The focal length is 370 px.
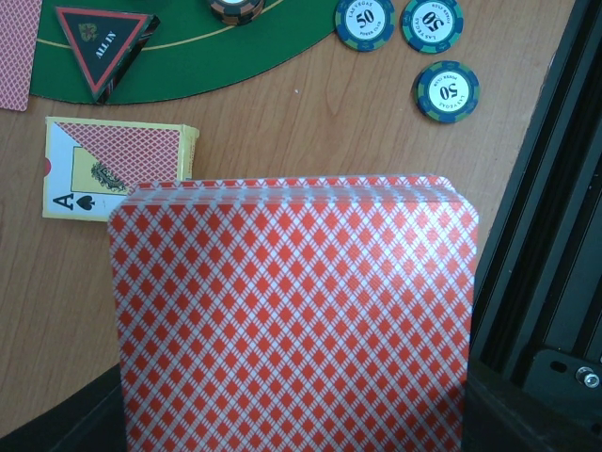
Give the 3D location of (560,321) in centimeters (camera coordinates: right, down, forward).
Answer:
(18.0, 6.4, 24.9)

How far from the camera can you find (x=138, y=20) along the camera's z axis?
0.235 metres

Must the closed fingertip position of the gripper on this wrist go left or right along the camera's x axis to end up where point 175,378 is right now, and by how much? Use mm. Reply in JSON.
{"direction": "left", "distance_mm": 22}

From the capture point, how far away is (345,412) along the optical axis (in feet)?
0.218

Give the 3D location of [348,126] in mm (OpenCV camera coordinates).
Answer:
(34, -68, 246)

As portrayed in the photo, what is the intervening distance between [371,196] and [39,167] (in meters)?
0.272

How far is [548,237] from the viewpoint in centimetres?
25.0

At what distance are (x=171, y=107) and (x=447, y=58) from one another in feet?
0.615

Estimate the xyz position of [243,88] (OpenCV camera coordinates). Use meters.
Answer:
(-0.036, -0.094, 0.247)

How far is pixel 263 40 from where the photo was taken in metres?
0.244

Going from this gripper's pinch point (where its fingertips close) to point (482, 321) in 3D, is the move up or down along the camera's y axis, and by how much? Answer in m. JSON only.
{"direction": "down", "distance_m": 0.032}

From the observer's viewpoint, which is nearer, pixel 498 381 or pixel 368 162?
pixel 498 381

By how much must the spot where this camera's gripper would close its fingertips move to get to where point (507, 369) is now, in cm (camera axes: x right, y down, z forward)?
(14.5, 6.4, 15.7)

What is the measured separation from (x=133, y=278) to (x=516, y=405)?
0.069 m

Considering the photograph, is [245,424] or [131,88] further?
[131,88]

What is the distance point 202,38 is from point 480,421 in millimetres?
260

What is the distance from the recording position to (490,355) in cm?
26.0

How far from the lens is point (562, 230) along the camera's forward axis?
24.7 centimetres

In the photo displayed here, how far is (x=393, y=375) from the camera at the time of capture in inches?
2.61

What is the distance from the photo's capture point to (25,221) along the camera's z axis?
25.5cm

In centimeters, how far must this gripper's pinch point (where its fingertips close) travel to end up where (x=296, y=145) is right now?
17.7

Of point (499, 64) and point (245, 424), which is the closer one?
point (245, 424)

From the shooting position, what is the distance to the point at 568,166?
0.250 meters
